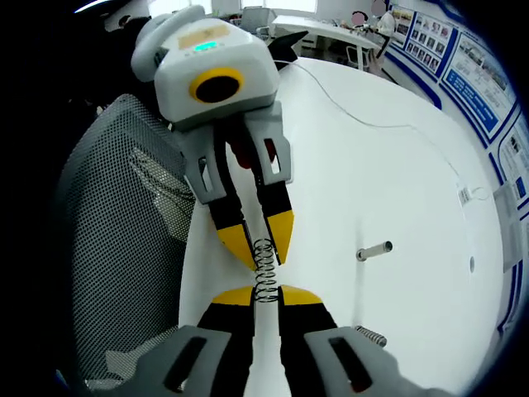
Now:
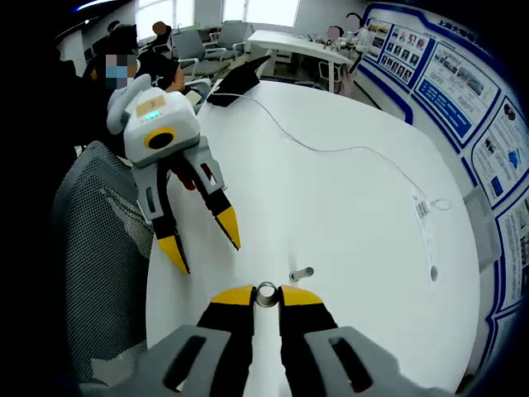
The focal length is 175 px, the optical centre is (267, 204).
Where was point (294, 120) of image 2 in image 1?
[341, 94]
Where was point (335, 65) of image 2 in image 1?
[363, 50]
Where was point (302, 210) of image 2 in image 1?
[364, 182]
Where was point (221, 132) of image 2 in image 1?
hidden
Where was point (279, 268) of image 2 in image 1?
[346, 245]
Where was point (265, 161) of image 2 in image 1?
[321, 130]
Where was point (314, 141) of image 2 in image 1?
[365, 115]
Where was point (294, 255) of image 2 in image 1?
[360, 231]
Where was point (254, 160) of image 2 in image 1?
[308, 127]
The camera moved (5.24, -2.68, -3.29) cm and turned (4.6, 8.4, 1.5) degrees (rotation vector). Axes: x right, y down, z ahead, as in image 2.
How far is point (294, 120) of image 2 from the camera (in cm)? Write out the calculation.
Same point in image 1: (341, 94)
Lens distortion: too large to triangulate
Depth by eye ~ 41.5 cm
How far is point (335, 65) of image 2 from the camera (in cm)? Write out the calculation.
Same point in image 1: (363, 50)
Lens distortion: too large to triangulate
Depth by eye ~ 152.6 cm
